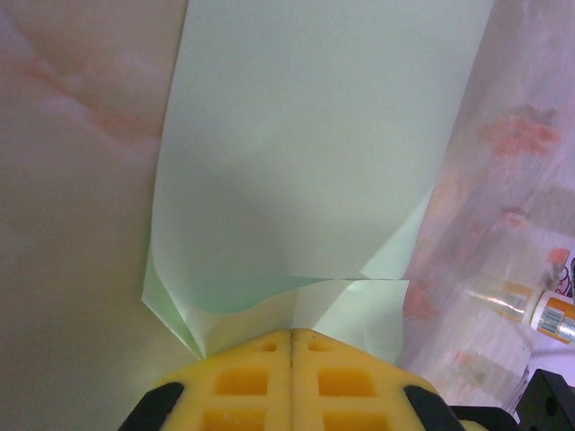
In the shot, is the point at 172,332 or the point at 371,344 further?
the point at 371,344

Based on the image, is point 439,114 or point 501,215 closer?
point 439,114

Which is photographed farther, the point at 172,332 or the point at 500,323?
the point at 500,323

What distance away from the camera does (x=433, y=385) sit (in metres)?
0.205

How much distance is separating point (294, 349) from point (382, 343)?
0.233 feet

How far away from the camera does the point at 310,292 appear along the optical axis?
0.095 metres

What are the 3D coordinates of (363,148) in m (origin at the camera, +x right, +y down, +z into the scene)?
(0.020, -0.018, 0.093)

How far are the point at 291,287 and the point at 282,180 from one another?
0.029m

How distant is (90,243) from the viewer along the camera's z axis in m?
0.053

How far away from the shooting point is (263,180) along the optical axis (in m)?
0.073

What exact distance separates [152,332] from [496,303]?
0.875 ft

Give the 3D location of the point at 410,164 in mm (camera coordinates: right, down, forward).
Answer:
(39, -16, 112)

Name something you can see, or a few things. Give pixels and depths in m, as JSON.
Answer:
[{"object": "sheet", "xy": [314, 152], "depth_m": 0.081}]

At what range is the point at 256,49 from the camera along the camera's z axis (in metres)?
0.063

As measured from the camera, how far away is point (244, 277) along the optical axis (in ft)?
0.255

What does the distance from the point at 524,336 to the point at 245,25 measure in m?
0.491

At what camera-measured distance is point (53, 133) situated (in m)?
0.046

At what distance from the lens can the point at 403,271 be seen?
131 mm
